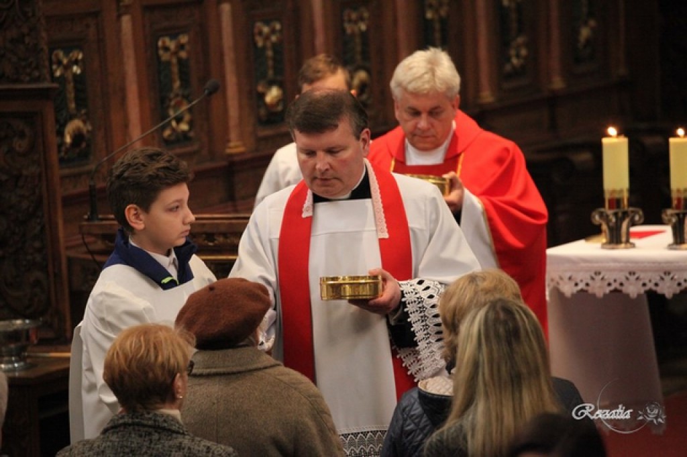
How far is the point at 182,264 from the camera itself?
7.49 meters

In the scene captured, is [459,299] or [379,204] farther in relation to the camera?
[379,204]

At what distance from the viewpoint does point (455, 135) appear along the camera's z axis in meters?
10.5

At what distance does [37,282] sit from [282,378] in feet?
16.1

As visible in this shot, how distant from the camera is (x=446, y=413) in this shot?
5.74m

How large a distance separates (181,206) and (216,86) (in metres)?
3.77

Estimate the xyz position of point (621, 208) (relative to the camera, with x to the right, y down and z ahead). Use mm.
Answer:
(1219, -88, 10558)

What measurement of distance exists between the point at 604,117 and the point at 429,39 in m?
5.38

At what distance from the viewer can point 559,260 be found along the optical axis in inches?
415

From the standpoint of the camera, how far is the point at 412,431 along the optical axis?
587cm

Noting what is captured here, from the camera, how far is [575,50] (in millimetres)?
24332

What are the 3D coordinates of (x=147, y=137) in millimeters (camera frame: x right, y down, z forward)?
(-1192, -552, 14686)

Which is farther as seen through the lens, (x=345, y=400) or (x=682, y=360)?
(x=682, y=360)

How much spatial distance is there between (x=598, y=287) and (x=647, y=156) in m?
10.4

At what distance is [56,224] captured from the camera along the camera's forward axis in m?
10.7

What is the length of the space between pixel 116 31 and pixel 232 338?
8623 millimetres

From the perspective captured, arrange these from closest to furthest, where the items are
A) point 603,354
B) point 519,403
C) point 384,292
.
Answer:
point 519,403 < point 384,292 < point 603,354

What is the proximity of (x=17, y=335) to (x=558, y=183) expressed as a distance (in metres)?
9.73

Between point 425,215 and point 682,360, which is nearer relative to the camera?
point 425,215

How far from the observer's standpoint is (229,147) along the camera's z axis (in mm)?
16152

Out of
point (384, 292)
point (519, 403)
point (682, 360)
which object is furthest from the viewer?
point (682, 360)

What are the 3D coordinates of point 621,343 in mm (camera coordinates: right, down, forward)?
(1321, 548, 11448)

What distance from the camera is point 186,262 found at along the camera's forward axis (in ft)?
24.6
